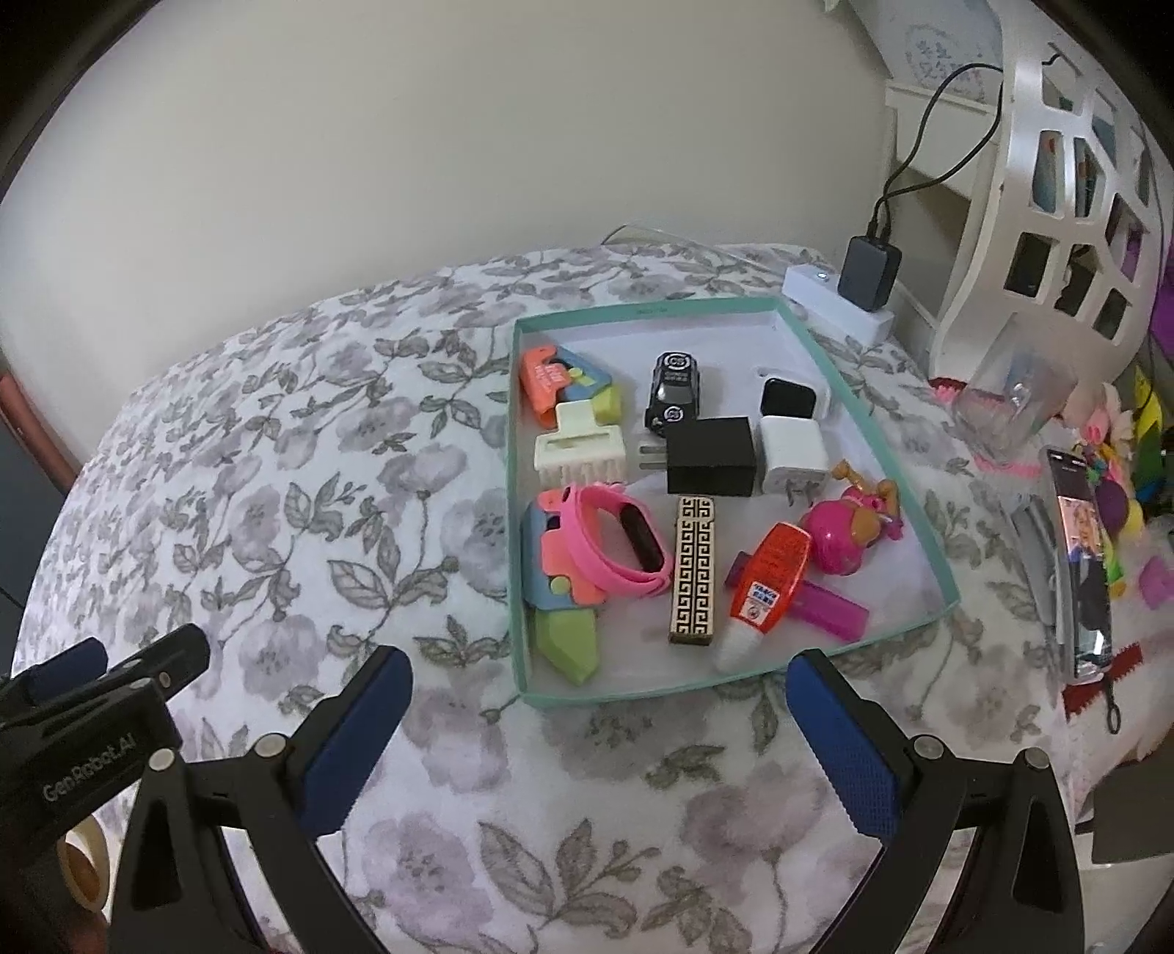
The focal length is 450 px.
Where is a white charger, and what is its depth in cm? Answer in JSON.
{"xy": [793, 452], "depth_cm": 24.0}
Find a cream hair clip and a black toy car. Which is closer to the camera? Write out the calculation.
Cream hair clip: pixel (580, 448), depth ≈ 24.8 cm
Black toy car: pixel (673, 386), depth ≈ 27.7 cm
Depths: 24.8 < 27.7
Closer: cream hair clip
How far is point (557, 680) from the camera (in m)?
0.205
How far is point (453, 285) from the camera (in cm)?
45.7
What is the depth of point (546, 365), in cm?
30.8
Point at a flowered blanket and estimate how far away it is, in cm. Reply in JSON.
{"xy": [309, 514], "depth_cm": 28.3}
